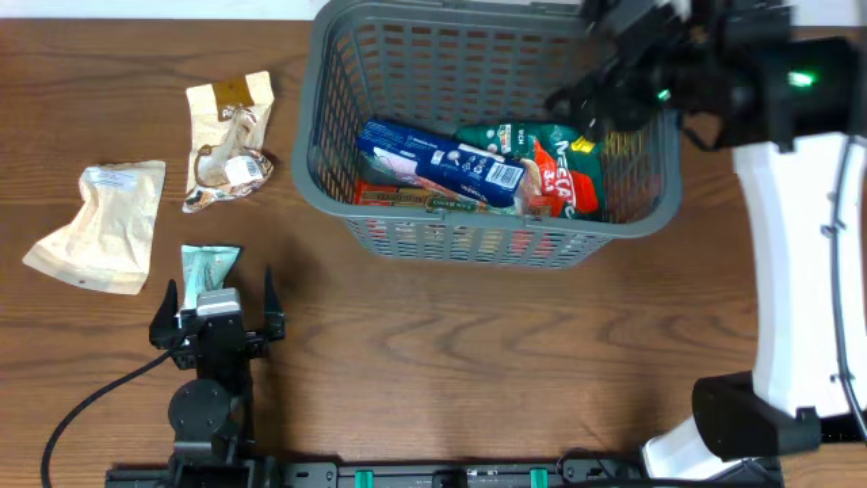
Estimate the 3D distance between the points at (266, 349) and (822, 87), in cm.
59.0
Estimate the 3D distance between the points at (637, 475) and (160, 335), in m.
0.553
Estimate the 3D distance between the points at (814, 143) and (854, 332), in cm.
12.7
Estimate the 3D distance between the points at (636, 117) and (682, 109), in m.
0.051
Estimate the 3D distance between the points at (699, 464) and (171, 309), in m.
0.566
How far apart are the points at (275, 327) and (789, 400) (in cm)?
52.1
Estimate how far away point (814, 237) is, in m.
0.392
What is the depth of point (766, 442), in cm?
41.4
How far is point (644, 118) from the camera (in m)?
0.560
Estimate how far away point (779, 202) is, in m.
0.398
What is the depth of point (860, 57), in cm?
38.5
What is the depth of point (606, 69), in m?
0.533
